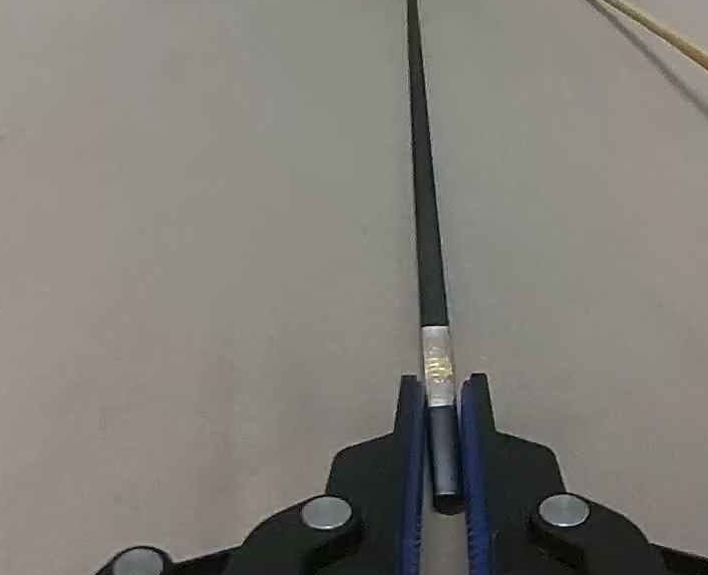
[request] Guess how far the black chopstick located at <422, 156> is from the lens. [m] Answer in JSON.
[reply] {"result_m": 0.179}
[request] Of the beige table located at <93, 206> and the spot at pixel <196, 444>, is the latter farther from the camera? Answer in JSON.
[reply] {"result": false}
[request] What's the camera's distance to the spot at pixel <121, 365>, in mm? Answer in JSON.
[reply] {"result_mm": 143}
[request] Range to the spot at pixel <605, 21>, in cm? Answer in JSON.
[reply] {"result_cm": 23.5}
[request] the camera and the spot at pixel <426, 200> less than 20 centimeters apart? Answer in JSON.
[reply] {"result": true}
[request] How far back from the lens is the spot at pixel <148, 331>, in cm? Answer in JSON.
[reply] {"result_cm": 14.9}
